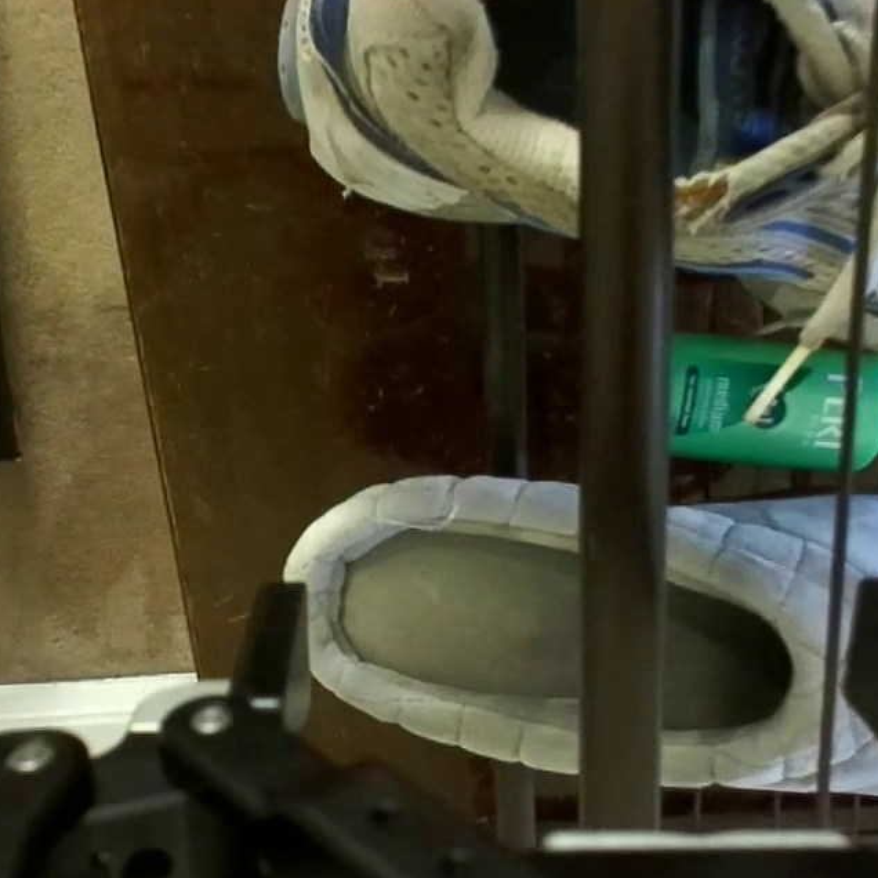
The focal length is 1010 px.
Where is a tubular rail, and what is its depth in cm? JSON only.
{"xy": [627, 333], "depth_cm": 15.4}
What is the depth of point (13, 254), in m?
1.220
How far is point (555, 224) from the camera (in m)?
0.242
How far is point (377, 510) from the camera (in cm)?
29.5
